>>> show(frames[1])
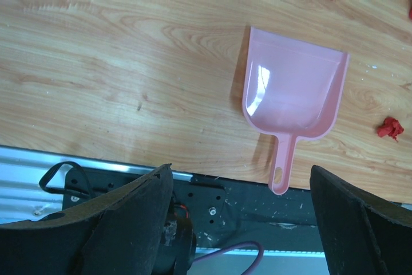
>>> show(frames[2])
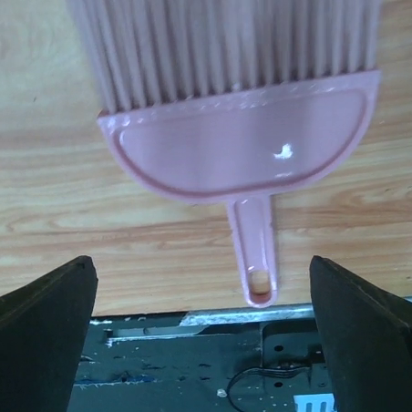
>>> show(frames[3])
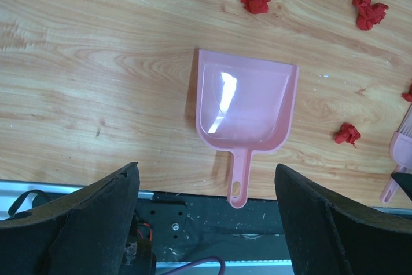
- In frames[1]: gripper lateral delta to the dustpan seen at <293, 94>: 7.1 cm right
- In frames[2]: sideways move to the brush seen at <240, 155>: 2.3 cm right
